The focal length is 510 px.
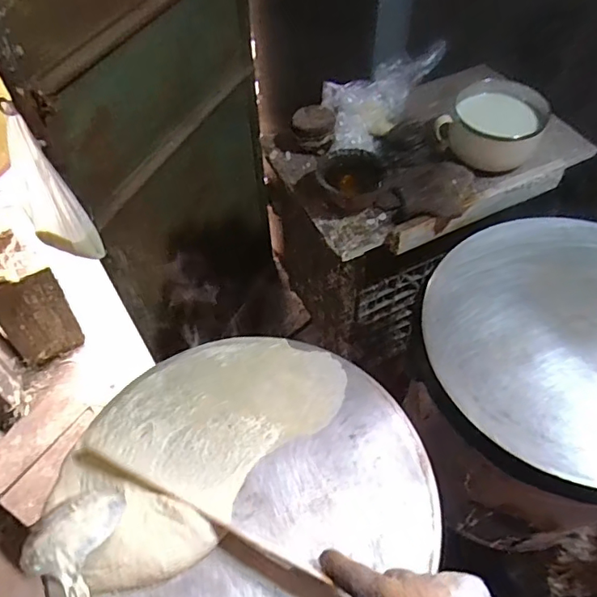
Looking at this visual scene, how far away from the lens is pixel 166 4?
977 mm

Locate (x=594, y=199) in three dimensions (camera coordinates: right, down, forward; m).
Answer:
(0.641, -0.215, 1.116)

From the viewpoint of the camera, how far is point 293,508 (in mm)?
524

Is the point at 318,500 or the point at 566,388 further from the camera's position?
the point at 566,388

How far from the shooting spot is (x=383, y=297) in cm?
103.7

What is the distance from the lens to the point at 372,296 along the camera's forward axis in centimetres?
101.1

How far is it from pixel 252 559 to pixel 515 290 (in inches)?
18.66

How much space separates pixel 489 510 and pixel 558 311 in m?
0.31

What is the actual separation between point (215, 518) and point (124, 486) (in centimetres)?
10.8

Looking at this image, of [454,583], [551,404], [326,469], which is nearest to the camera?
[454,583]

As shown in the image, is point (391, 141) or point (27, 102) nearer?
point (27, 102)

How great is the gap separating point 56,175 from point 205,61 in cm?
51.6

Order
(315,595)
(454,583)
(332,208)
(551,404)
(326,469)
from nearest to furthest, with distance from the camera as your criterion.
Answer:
(454,583)
(315,595)
(326,469)
(551,404)
(332,208)

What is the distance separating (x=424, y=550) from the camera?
50.6 cm

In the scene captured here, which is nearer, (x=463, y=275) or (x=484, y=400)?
(x=484, y=400)

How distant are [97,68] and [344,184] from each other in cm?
48.3

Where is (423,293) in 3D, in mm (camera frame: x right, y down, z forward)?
(175, -7, 722)

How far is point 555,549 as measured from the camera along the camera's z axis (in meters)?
0.94

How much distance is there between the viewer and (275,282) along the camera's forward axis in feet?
6.06

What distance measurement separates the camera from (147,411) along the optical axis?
60.1cm

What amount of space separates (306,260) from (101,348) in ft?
3.44

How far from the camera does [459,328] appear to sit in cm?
67.3

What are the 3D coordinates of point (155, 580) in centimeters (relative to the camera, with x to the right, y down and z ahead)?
(-13.5, 26.7, 48.6)
